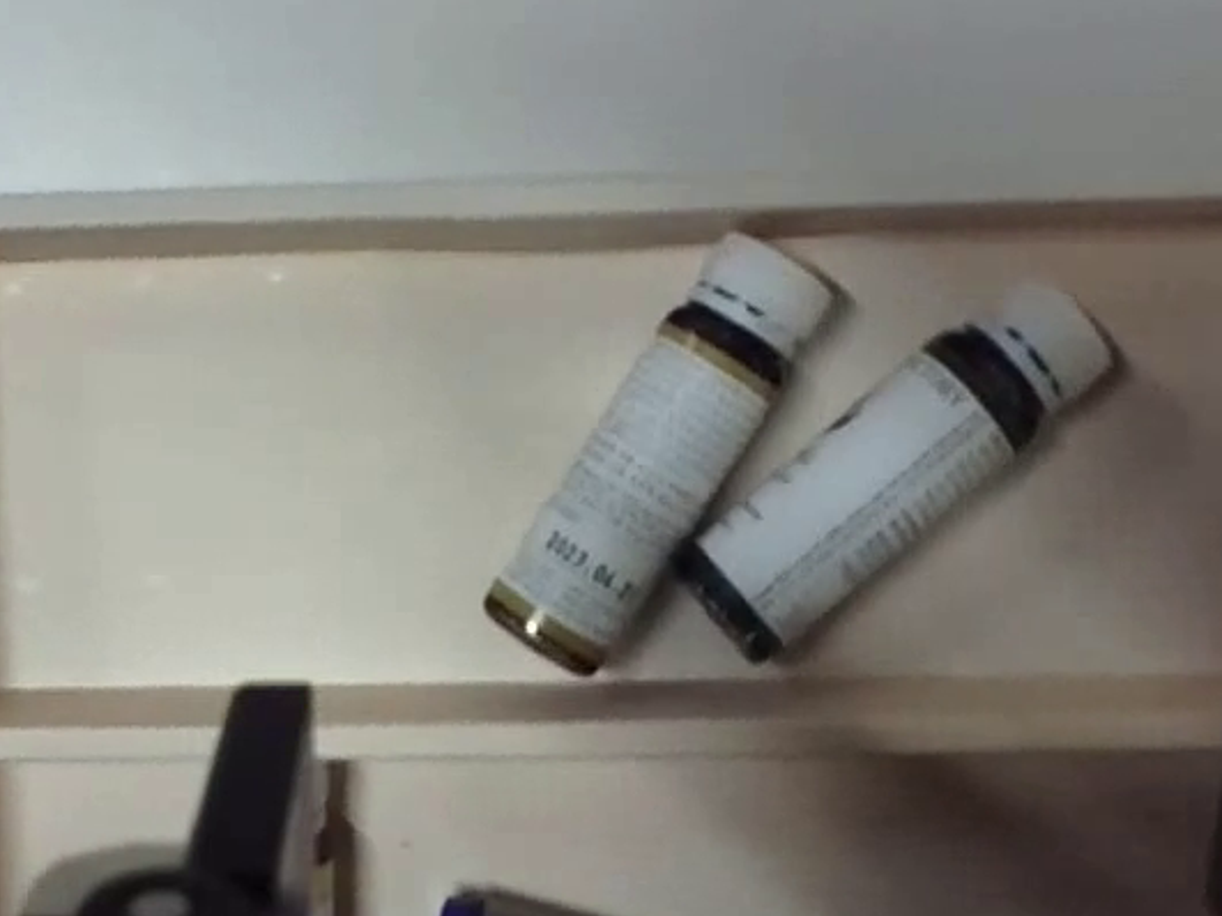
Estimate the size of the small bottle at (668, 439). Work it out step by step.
Actual span: about 7.7 cm
Edges: (534, 650), (785, 256)
Span in pixels = sqrt((785 - 534)^2 + (650 - 256)^2) = 467 px
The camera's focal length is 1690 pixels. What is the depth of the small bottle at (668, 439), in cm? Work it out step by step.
Depth = focal length * actual span / span in pixels = 1690 * 7.7 / 467 = 27.9 cm
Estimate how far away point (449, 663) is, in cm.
30.8
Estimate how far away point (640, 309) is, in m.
0.299
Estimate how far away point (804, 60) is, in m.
0.296
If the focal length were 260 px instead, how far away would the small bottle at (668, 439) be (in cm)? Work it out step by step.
Depth = focal length * actual span / span in pixels = 260 * 7.7 / 467 = 4.3 cm
